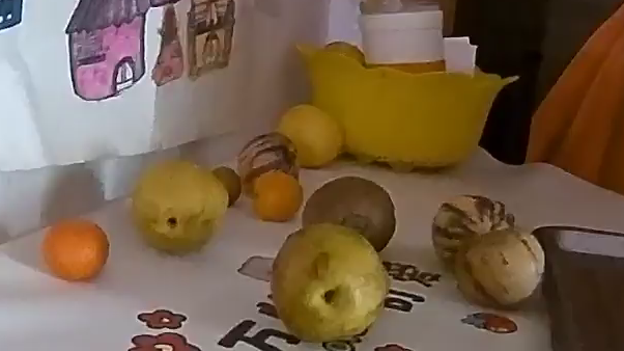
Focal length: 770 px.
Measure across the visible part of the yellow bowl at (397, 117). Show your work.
True size ~ 16.9 cm
Edge pixels: (313, 95), (483, 128)
Size in pixels = sqrt((483 - 313)**2 + (128 - 95)**2) = 173 px
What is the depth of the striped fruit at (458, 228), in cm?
46.4
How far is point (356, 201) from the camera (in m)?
0.445
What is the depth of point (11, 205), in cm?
43.1
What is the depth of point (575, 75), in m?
0.959
